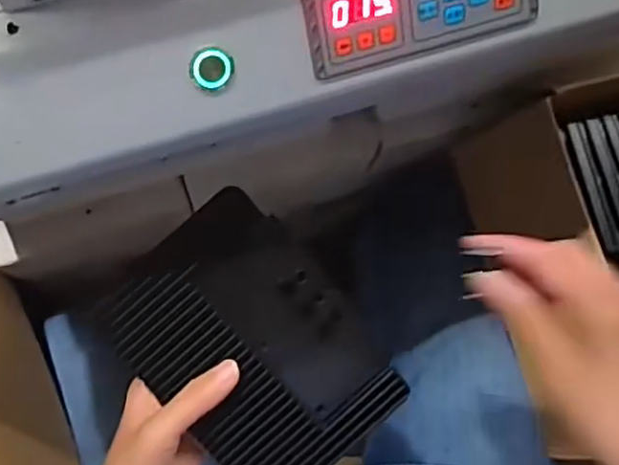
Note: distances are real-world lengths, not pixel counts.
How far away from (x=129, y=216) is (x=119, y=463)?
0.289 metres

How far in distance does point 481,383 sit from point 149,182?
0.359 metres

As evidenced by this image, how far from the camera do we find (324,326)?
1.419ft

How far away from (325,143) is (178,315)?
0.300 m

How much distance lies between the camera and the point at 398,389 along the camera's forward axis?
1.476 feet

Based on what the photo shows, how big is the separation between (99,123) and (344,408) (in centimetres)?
25.3

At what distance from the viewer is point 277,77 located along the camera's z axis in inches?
12.62

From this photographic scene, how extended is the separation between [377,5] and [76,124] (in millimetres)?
154

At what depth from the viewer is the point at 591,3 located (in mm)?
350

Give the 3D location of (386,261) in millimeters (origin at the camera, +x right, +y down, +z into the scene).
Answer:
(80, 31, 710)

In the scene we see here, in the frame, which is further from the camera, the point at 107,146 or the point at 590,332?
the point at 590,332

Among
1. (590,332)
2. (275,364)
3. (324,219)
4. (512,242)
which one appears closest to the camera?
(590,332)

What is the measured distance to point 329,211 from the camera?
760 mm

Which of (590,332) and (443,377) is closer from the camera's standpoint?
(590,332)

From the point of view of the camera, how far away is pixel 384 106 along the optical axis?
0.639 m

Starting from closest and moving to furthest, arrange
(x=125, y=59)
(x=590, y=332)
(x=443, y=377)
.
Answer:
1. (x=125, y=59)
2. (x=590, y=332)
3. (x=443, y=377)

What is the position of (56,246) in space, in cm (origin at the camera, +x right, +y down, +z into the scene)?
(-24.3, 1.3, 61.5)

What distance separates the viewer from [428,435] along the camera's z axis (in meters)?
0.603

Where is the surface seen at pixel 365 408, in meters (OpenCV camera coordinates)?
(0.038, 0.119, 0.451)

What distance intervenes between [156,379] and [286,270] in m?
0.110

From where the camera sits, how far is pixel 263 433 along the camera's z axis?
436 mm

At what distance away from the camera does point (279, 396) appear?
1.427ft
